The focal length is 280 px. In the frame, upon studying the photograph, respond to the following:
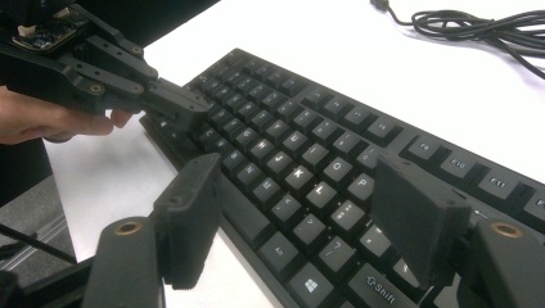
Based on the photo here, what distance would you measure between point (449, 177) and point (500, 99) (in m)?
0.095

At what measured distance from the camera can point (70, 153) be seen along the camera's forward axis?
294 mm

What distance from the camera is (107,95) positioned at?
0.570ft

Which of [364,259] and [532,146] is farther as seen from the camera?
[532,146]

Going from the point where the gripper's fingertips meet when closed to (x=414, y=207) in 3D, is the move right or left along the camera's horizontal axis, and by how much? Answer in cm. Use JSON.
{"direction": "right", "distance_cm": 3.0}

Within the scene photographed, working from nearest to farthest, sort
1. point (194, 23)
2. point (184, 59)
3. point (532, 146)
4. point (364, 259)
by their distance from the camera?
point (364, 259)
point (532, 146)
point (184, 59)
point (194, 23)

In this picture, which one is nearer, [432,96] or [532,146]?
[532,146]

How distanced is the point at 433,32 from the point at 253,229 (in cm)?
23.6

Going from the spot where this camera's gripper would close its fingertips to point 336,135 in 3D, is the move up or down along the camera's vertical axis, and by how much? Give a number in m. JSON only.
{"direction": "up", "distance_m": 0.019}

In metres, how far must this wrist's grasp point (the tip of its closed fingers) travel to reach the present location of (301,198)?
0.059

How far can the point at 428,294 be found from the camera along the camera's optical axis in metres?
0.111

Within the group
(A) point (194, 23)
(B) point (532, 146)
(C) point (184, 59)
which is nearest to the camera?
(B) point (532, 146)

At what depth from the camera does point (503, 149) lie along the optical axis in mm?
169

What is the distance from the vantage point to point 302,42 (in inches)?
12.11

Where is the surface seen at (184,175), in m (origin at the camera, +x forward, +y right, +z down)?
(0.085, -0.027, 0.006)

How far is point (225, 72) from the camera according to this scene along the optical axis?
272 mm

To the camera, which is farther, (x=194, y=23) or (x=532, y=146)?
(x=194, y=23)

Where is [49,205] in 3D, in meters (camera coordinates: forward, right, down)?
(1.204, -0.967, 0.227)

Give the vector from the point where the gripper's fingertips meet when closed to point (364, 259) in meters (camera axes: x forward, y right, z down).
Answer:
(0.024, 0.036, 0.045)

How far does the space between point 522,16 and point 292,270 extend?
0.250 meters

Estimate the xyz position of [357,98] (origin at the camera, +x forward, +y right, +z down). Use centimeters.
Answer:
(23.1, 7.1, -4.6)

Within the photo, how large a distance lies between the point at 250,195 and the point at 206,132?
0.238 feet

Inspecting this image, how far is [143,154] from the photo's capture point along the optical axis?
0.260 metres

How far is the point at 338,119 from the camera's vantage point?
19.5 centimetres

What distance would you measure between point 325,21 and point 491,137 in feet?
0.728

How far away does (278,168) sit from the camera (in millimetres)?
179

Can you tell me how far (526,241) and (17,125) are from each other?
0.257 m
